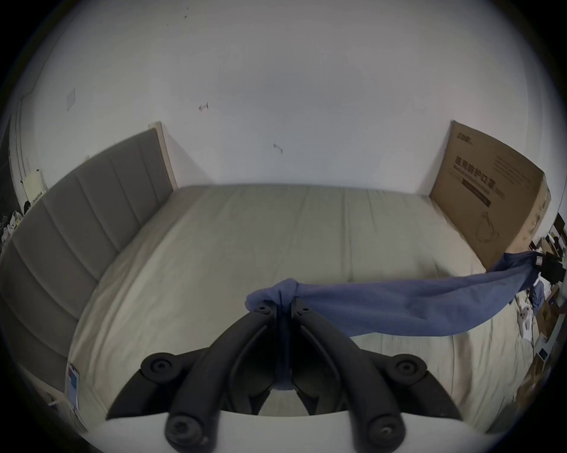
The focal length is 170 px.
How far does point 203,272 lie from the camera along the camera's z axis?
0.398m

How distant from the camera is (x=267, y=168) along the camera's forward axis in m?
0.774

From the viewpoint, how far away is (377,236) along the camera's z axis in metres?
0.502

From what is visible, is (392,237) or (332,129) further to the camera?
(332,129)

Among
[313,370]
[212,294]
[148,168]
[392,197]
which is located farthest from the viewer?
[392,197]

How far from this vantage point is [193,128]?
0.646 meters

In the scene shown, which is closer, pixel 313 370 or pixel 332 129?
pixel 313 370

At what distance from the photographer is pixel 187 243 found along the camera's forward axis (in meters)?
0.479

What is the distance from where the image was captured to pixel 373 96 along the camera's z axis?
0.511m

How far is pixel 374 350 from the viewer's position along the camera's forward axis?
244 mm

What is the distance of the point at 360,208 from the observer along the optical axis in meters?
0.627

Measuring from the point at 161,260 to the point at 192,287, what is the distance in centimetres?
16.1

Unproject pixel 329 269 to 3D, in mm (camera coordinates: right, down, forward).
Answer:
(116, 109, 408)

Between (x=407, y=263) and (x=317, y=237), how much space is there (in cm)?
29.0

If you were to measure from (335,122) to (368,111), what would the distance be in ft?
0.529

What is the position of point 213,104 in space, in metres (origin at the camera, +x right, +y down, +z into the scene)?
(-0.307, -0.537, 0.577)

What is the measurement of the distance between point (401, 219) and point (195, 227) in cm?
78.4

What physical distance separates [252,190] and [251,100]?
40.2cm

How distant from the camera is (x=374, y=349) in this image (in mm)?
245

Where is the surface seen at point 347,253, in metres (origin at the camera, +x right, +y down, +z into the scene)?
(0.177, 0.075, 0.448)

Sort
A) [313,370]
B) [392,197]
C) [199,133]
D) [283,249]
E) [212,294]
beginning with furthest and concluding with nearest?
[392,197], [199,133], [283,249], [212,294], [313,370]

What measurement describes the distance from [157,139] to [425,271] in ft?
3.958

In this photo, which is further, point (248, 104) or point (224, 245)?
point (248, 104)
